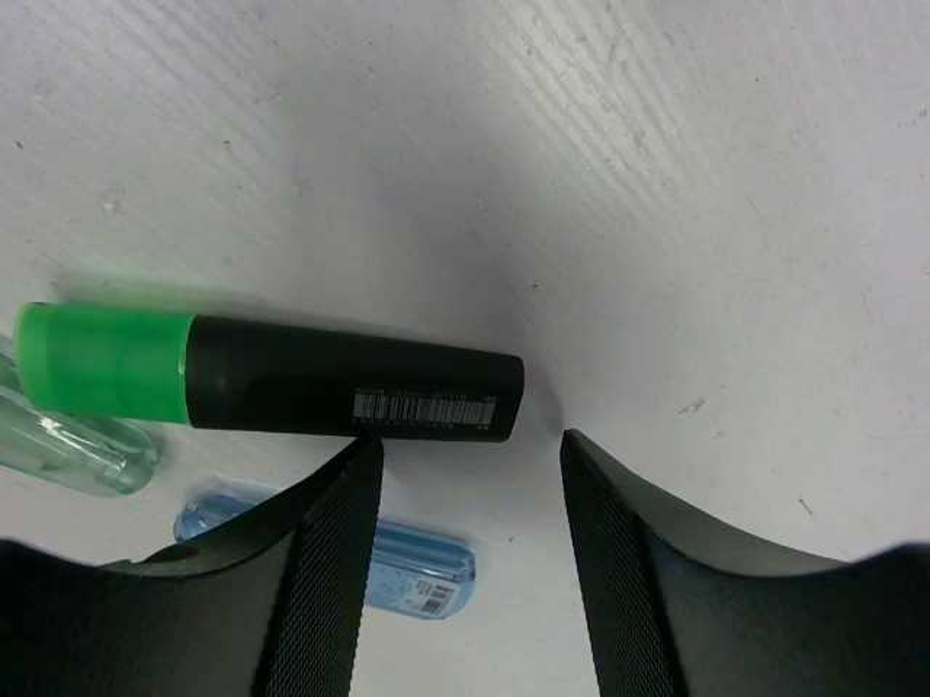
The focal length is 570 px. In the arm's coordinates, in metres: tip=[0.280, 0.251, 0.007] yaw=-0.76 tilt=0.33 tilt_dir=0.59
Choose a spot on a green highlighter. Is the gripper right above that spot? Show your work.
Green highlighter: pixel (205, 371)
Spot straight below the gripper: (471, 426)
Offset right in the image ~ -0.056 m
Offset up in the image ~ 0.030 m
Image right, in the arm's axes = (cos(yaw), sin(yaw)) = (cos(-0.76), sin(-0.76)) = (0.725, -0.689)
Image up, in the arm's axes = (-sin(yaw), cos(yaw)) = (0.689, 0.725)
Move = offset right * image right + offset up * image up = -0.056 * (0.725, -0.689) + 0.030 * (0.689, 0.725) = (-0.020, 0.060) m
Goal = tip + move = (0.280, 0.251) + (-0.020, 0.060) = (0.260, 0.311) m
Length of the move = sqrt((-0.020)**2 + 0.060**2) = 0.063 m
Lined up (within 0.02 m)? 0.063 >= 0.02, so no
